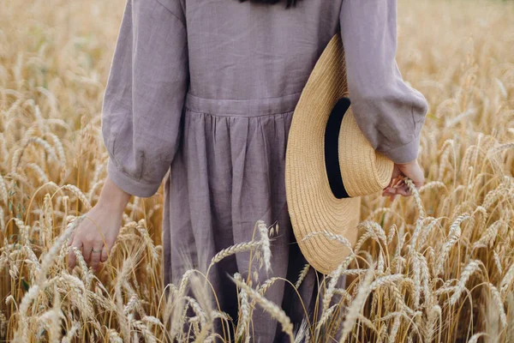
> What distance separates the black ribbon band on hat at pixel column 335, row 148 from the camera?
1.32 meters.
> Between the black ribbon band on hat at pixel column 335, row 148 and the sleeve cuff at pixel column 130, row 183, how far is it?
0.39 meters.
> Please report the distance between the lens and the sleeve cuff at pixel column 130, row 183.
1.34 meters.
